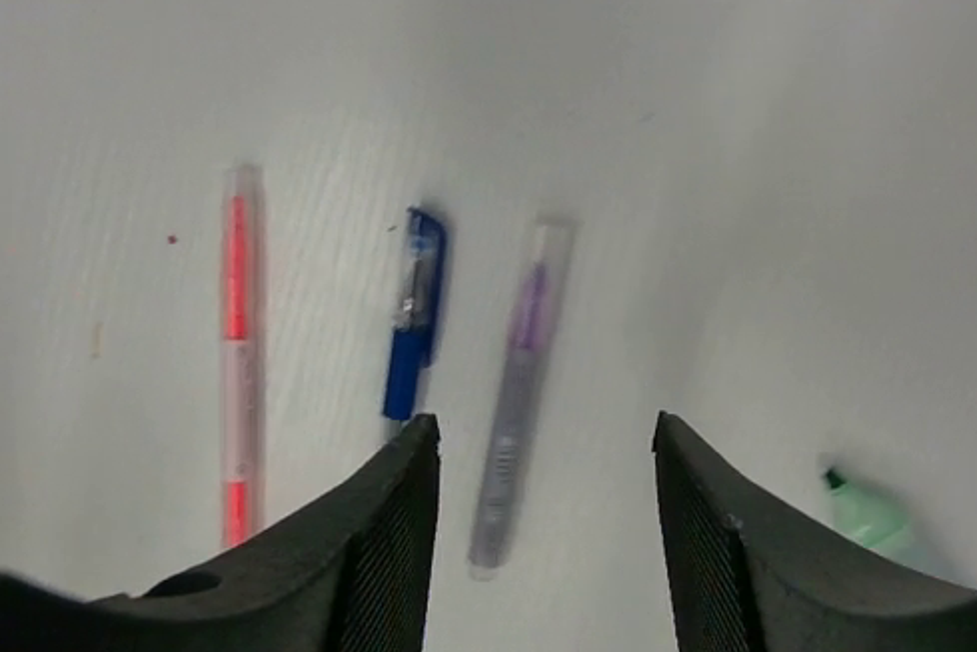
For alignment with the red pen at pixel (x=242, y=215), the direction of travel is left.
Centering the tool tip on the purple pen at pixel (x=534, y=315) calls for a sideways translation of 0.4 cm left.
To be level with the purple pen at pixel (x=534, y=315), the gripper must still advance 8.2 cm.
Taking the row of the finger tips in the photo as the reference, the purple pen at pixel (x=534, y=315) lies above it.
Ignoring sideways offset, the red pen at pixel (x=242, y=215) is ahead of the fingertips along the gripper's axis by 10.7 cm.
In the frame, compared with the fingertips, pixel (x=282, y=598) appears lower.
